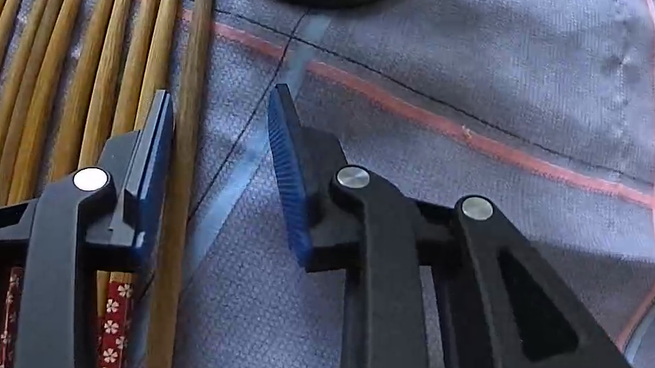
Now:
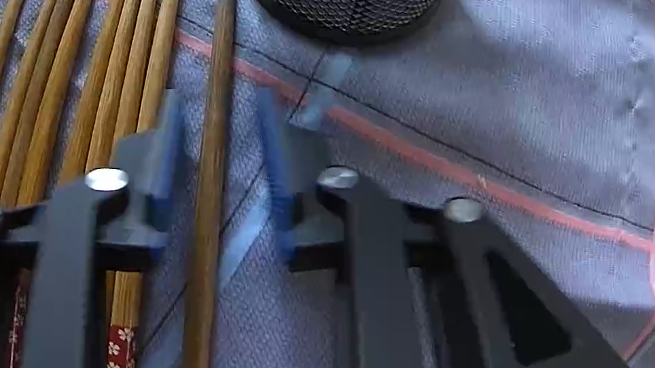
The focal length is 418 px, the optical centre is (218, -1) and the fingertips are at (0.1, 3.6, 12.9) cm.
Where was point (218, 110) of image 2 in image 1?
[198, 71]
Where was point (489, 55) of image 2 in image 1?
[467, 14]
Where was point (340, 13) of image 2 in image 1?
out of view
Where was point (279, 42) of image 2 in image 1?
[261, 7]
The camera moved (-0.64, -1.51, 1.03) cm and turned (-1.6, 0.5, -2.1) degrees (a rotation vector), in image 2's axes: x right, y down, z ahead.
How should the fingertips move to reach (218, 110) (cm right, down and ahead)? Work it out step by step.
In image 1: (198, 71)
Lens distortion: small
With the camera's turn undone = (198, 71) rotated by (1.6, -0.5, 2.1) degrees = (192, 58)
Disparity in y = 58 - 110 = -52 px
Pixels from centre = 58 - (-1) = 59 px
Depth = (focal length * move down - pixels from centre * move ahead) / disparity = (418 * (-1.51) - 59 * 1.03) / (-52) = (-631.18 - 60.77) / (-52) = -691.95 / (-52) = 13.3 cm
Right of the camera = (x - centre x) * depth / focal length = (218 - 218) * 13.3 / 418 = 0.0 cm
Down from the camera = (y - centre y) * depth / focal length = (110 - (-1)) * 13.3 / 418 = 3.5 cm
Offset = (right, down, depth) - fingertips = (0.0, 3.5, 13.3) - (0.1, 3.6, 12.9) = (-0.1, -0.1, 0.4) cm
Between the fingers? yes
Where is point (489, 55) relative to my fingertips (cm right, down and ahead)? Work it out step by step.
In image 1: (467, 14)
Lens distortion: too large to triangulate
Depth by eye ~ 12.8 cm
Right of the camera ~ 9.9 cm
Down from the camera ~ 2.0 cm
Offset = (right, down, depth) - fingertips = (9.9, 2.0, 12.8) - (0.1, 3.6, 12.9) = (9.8, -1.6, -0.1) cm
Between the fingers? no
